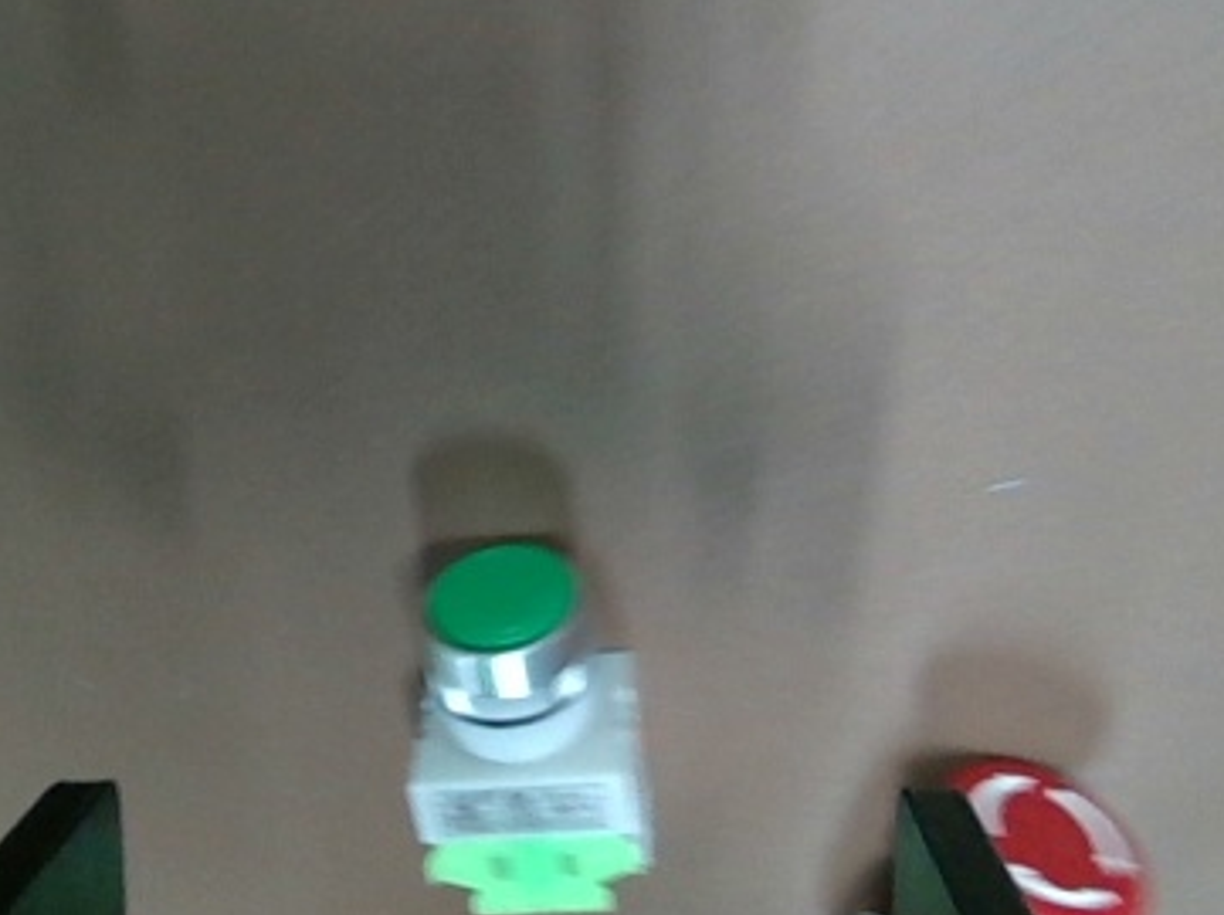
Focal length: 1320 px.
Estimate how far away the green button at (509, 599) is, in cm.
19.4
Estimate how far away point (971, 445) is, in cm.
21.1
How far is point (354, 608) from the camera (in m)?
0.235
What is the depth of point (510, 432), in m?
0.215
